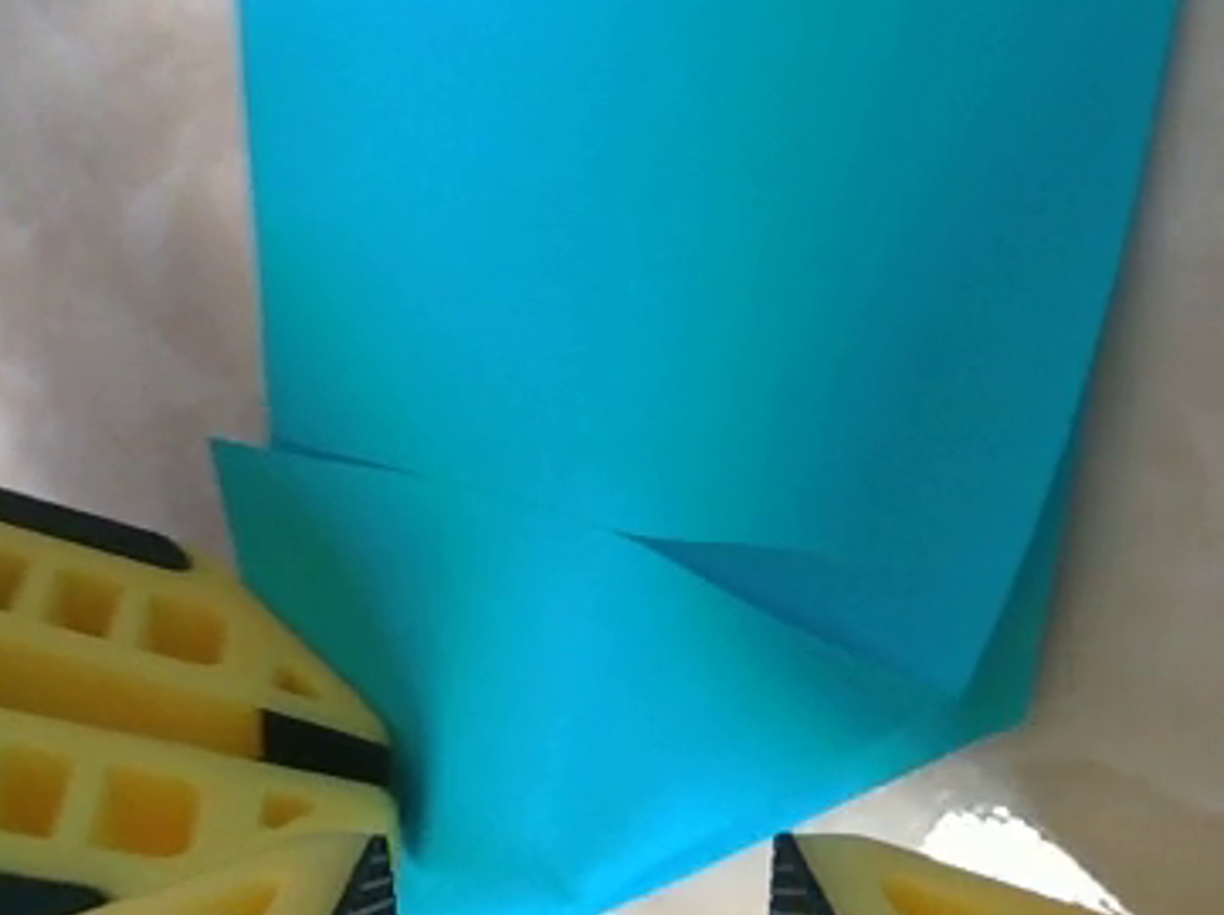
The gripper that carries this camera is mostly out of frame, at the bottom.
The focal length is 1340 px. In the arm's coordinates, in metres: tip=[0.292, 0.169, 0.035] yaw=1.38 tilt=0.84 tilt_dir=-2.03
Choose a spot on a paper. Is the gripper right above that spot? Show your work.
Paper: pixel (713, 72)
Going straight down, the gripper lands at: (802, 773)
Offset right in the image ≈ -0.012 m
Offset up in the image ≈ 0.056 m
Image right, in the arm's axes = (cos(yaw), sin(yaw)) = (cos(1.38), sin(1.38)) = (0.190, 0.982)
Image up, in the arm's axes = (-sin(yaw), cos(yaw)) = (-0.982, 0.190)
Move = offset right × image right + offset up × image up = -0.012 × (0.190, 0.982) + 0.056 × (-0.982, 0.190) = (-0.057, -0.001) m
Target = tip + move = (0.292, 0.169) + (-0.057, -0.001) = (0.235, 0.168) m
Distance to move = √((-0.057)² + (-0.001)²) = 0.057 m
Lined up (within 0.02 m)? 0.057 ≥ 0.02, so no
